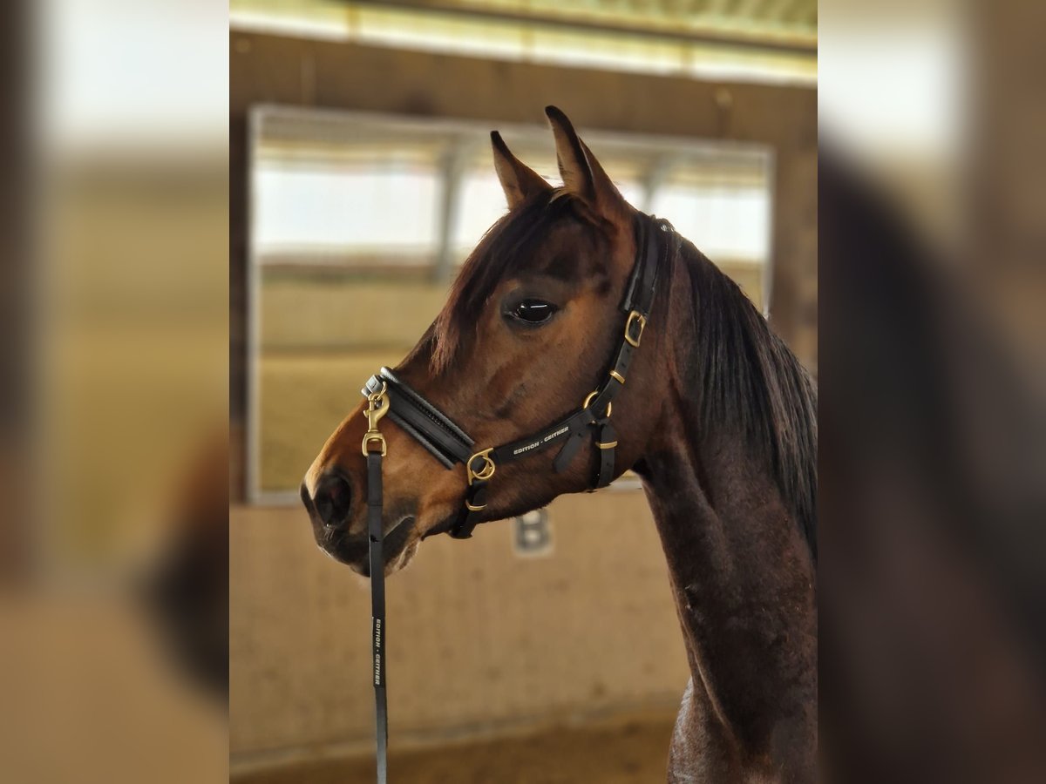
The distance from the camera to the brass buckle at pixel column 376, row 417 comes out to 1.46 meters.
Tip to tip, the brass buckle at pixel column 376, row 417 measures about 0.10 meters.
